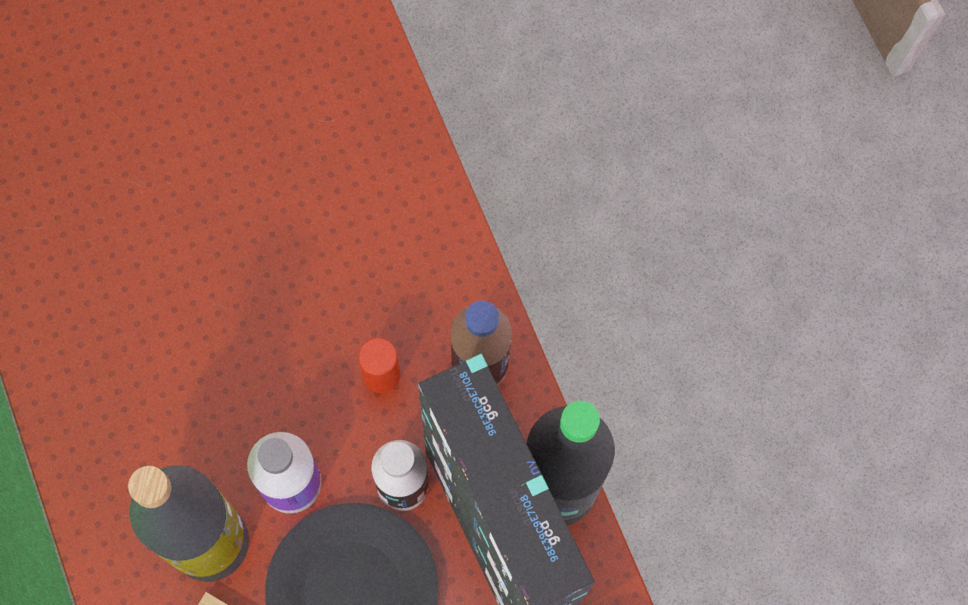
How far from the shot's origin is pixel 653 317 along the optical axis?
252.4 centimetres

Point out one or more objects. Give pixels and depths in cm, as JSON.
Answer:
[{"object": "cylinder", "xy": [379, 364], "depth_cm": 143.7}]

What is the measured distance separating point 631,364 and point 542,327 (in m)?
0.158

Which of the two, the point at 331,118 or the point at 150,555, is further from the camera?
the point at 331,118

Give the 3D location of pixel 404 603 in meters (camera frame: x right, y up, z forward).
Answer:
(-0.075, -0.284, 1.438)

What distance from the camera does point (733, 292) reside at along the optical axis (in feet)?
8.330

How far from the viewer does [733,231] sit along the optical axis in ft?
8.434

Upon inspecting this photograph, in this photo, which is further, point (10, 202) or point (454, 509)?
point (10, 202)

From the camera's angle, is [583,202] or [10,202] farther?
[583,202]

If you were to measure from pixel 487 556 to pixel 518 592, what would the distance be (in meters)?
0.138

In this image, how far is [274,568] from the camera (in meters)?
1.435

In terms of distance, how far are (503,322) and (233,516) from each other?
0.981 ft

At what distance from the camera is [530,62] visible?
2.658m

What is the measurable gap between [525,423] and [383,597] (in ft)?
0.714

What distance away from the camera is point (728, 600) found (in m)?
2.389

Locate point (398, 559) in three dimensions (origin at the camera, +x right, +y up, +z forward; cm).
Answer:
(-8.2, -24.5, 145.0)

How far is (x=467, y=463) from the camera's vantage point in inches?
47.21

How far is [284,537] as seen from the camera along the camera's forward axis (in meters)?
1.443
